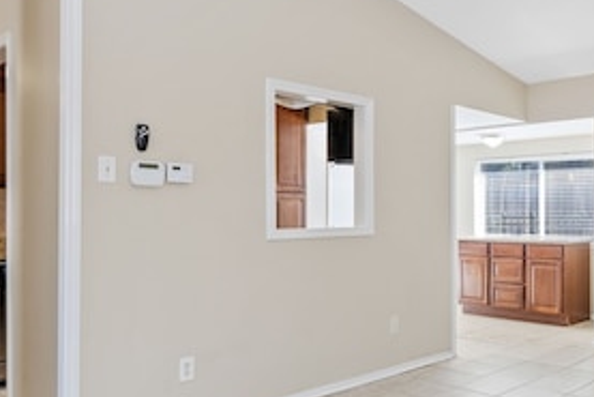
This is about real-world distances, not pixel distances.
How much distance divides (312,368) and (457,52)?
2.80 metres

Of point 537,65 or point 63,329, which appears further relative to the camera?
point 537,65

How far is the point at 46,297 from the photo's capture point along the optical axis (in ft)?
10.9

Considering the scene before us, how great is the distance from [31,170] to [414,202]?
2.54 meters

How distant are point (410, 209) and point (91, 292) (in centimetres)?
238

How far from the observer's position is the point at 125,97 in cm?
332

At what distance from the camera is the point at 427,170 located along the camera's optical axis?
188 inches

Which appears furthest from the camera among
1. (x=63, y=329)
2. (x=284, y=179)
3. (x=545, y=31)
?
(x=284, y=179)

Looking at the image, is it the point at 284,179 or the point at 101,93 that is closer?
the point at 101,93

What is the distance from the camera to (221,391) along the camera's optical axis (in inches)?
142

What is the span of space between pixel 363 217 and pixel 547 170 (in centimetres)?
417

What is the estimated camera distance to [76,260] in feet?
10.3

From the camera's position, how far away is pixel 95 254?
3208 millimetres

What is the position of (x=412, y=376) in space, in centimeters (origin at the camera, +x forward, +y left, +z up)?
(442, -86, -131)

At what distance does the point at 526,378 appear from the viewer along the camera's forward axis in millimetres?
4205

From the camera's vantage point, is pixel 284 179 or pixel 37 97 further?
pixel 284 179

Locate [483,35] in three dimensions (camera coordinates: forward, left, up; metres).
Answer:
(4.86, -1.52, 1.32)

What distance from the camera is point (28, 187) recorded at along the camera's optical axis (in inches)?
137

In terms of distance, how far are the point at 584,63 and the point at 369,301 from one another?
9.15 feet

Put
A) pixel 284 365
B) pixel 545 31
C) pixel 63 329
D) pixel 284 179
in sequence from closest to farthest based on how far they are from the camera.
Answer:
pixel 63 329 < pixel 284 365 < pixel 545 31 < pixel 284 179

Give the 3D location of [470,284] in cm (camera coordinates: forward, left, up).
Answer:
(698, -205, -101)

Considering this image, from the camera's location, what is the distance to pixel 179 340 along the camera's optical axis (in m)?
3.45

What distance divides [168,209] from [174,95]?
0.60 m
